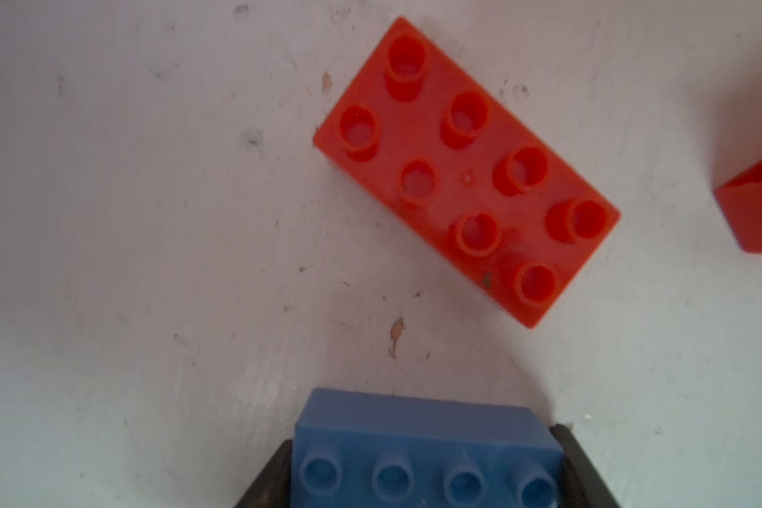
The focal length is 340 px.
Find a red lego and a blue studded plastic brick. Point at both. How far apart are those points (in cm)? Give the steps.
Red lego: at (421, 135), depth ≈ 7.5 cm
Blue studded plastic brick: at (424, 484), depth ≈ 7.7 cm
Gap in the image plane ≈ 7.3 cm
Depth gap = 7.7 - 7.5 = 0.2 cm
Straight-line distance = √(gap in the image plane² + depth gap²) = √(7.3² + 0.2²) = 7.3 cm
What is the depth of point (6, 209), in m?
0.09
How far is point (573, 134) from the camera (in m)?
0.09
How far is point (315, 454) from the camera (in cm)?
7.4
